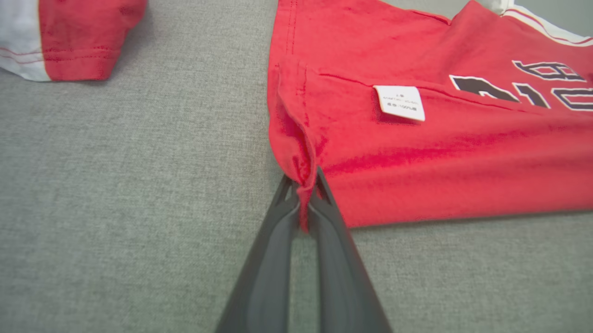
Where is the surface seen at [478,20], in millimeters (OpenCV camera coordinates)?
(168, -130, 203)

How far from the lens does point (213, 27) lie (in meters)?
0.171

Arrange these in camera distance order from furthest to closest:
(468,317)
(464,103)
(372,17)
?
(372,17), (464,103), (468,317)

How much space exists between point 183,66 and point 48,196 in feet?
0.324

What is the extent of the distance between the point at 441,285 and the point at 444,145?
0.078 m

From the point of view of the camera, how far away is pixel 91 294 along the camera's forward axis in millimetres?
84

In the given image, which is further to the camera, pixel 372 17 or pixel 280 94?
pixel 372 17

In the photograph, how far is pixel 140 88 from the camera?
13.1cm

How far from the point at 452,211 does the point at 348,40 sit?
0.146 metres

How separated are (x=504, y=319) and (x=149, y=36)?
0.263m

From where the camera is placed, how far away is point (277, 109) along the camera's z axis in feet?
0.425

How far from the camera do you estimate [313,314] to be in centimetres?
9.0

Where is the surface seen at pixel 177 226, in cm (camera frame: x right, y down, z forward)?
(-5.3, 2.9, 9.8)

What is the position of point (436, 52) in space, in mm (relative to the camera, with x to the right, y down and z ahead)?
(113, -88, 181)

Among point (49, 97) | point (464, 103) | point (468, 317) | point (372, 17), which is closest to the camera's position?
point (468, 317)

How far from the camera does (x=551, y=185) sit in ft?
0.413

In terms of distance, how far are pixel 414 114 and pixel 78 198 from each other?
0.184 metres

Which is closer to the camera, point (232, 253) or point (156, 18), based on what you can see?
point (232, 253)

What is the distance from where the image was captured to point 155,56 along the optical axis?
0.147 meters

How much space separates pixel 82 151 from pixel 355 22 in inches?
8.50

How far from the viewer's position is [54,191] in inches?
3.88

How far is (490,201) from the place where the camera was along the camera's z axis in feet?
0.395

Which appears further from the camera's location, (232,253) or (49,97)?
(49,97)
